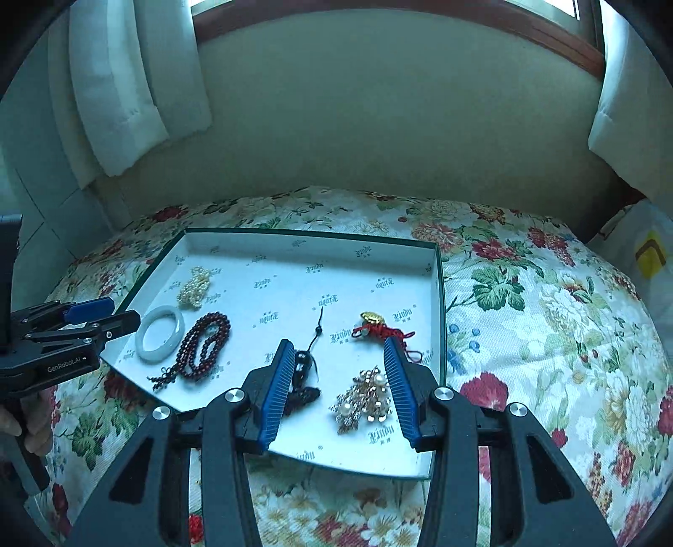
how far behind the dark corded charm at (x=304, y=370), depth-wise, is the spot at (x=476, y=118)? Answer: 16.2 centimeters.
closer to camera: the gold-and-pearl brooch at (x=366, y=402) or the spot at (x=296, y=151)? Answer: The gold-and-pearl brooch at (x=366, y=402).
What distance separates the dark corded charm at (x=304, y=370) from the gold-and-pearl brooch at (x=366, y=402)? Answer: 5.4 centimeters.
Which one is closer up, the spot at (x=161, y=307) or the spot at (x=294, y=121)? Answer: The spot at (x=161, y=307).
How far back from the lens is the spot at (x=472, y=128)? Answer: 36.8 centimeters.
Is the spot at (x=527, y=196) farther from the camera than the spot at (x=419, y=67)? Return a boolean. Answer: True
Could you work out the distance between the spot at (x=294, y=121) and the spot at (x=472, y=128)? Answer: 33.3 centimeters.
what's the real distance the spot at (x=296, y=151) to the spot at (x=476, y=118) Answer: 35.1 centimeters.
